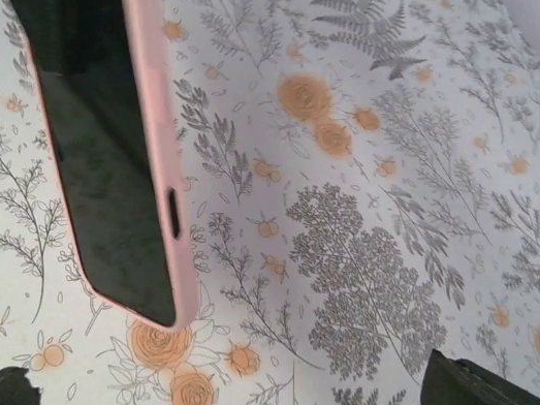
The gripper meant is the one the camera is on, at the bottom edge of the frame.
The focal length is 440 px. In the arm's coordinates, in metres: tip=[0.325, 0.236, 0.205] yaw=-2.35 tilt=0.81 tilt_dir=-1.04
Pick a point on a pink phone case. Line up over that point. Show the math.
Pink phone case: at (150, 52)
Going straight down, the gripper lands at: (163, 387)
Offset right in the image ≈ -0.023 m
Offset up in the image ≈ 0.097 m
Image right, in the arm's axes = (cos(yaw), sin(yaw)) = (cos(-2.35), sin(-2.35)) = (-0.703, -0.711)
Image up, in the arm's axes = (-sin(yaw), cos(yaw)) = (0.711, -0.703)
Move = offset right · image right + offset up · image up = -0.023 · (-0.703, -0.711) + 0.097 · (0.711, -0.703) = (0.085, -0.052) m
New position = tip + move = (0.325, 0.236) + (0.085, -0.052) = (0.410, 0.184) m
Length of the move = √(0.085² + (-0.052)²) = 0.100 m
Lined up to begin with (within 0.02 m)? 0.100 ≥ 0.02, so no
